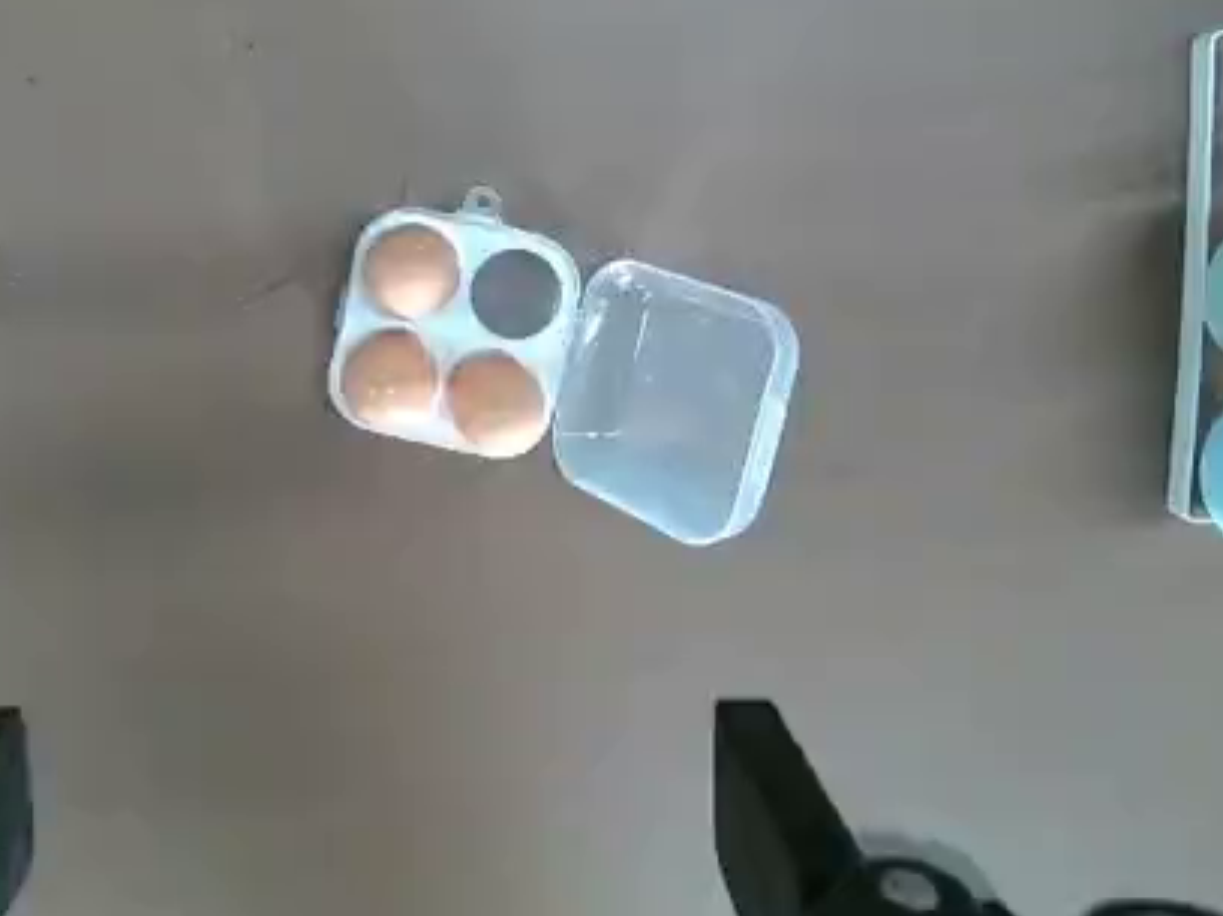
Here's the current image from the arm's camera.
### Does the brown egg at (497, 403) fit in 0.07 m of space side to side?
Yes

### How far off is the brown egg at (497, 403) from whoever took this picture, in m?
Roughly 0.491 m.

